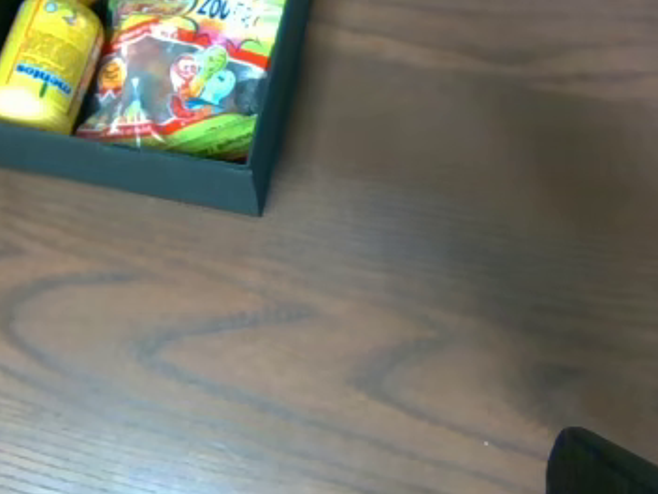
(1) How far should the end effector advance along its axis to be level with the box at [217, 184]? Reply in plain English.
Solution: The box at [217, 184] lies ahead of the gripper tips, along the gripper axis, by 26.4 centimetres.
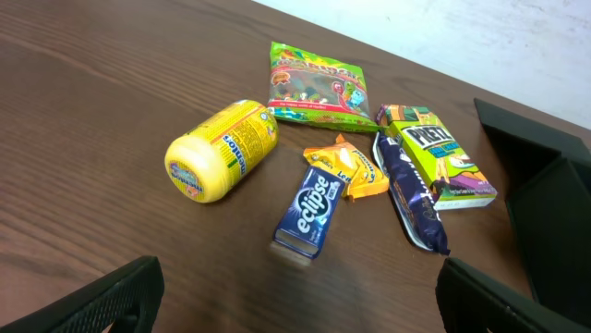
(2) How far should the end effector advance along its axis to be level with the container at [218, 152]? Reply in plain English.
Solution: The container at [218, 152] lies ahead of the gripper tips, along the gripper axis, by 13.5 centimetres.
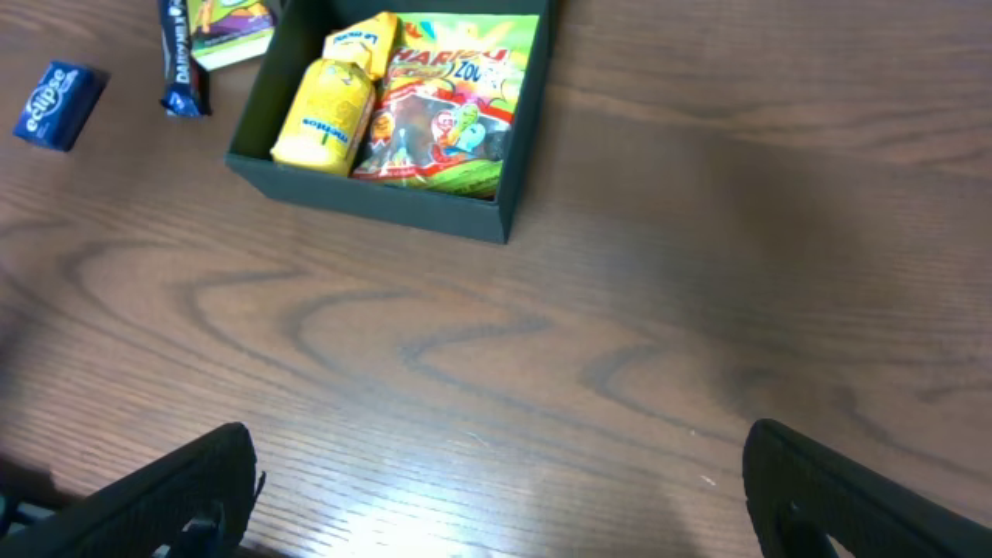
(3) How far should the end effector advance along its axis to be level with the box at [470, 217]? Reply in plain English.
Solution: The box at [470, 217] lies ahead of the gripper tips, along the gripper axis, by 26.4 centimetres.
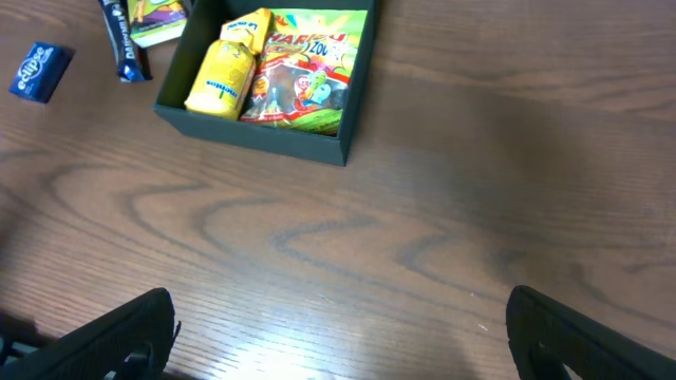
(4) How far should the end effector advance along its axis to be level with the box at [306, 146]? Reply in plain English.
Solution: The box at [306, 146] lies ahead of the gripper tips, along the gripper axis, by 26.7 centimetres.
